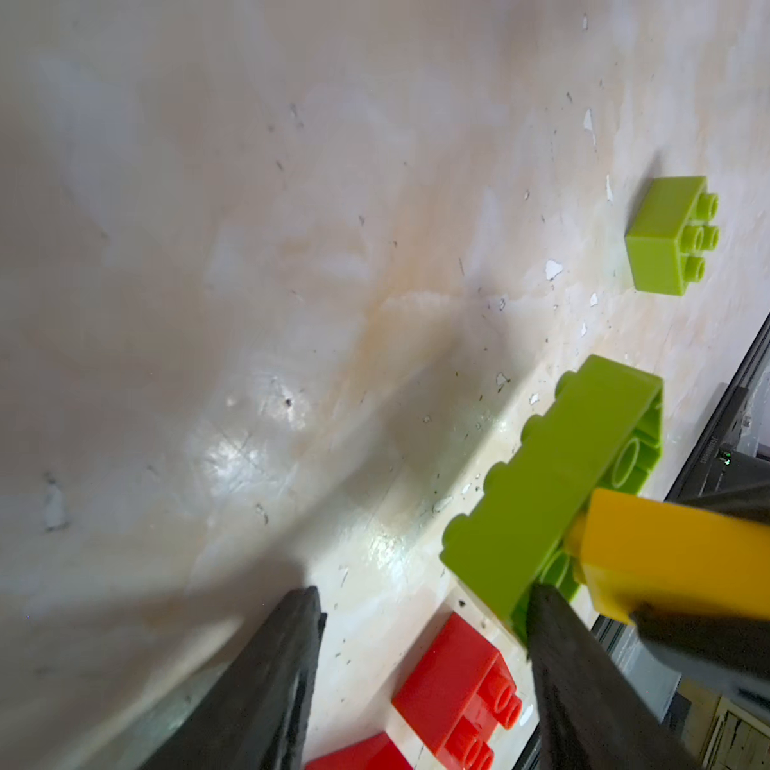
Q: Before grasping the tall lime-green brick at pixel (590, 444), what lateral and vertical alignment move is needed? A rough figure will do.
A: 41 millimeters to the right, 28 millimeters up
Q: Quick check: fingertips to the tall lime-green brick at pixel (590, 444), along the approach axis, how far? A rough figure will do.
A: 19 millimeters
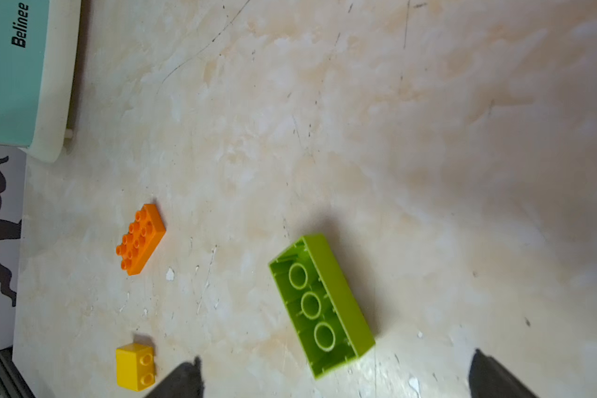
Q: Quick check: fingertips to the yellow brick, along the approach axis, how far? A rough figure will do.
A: 129 millimeters
